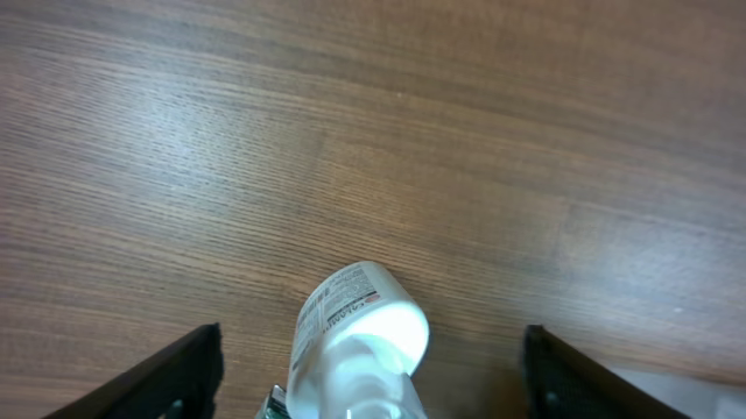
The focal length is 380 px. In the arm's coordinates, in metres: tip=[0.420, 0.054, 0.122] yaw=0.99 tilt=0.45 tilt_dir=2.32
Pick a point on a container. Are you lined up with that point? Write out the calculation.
Container: pixel (361, 326)
Going straight down, the gripper lands at: (352, 282)
Error right in the image ~ 0.001 m
Error up in the image ~ -0.009 m
Image right, in the arm's axes = (cos(yaw), sin(yaw)) = (cos(0.99), sin(0.99)) = (0.549, 0.836)
Image up, in the arm's axes = (-sin(yaw), cos(yaw)) = (-0.836, 0.549)
Move = error right * image right + error up * image up = 0.001 * (0.549, 0.836) + (-0.009) * (-0.836, 0.549) = (0.008, -0.004) m
Goal = tip + move = (0.420, 0.054) + (0.008, -0.004) = (0.428, 0.050) m
Distance to move = sqrt(0.008**2 + (-0.004)**2) = 0.009 m
Lined up (within 0.02 m)? 0.009 < 0.02, so yes
